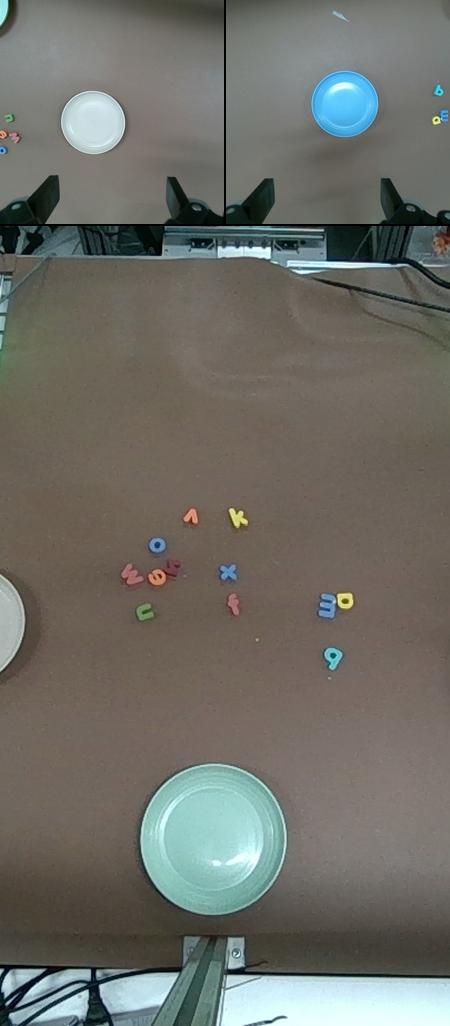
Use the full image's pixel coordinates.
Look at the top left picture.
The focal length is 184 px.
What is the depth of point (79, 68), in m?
0.57
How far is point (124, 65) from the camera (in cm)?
56.9
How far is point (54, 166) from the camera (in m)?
0.61
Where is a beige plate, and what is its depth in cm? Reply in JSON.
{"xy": [93, 122], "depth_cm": 58.6}
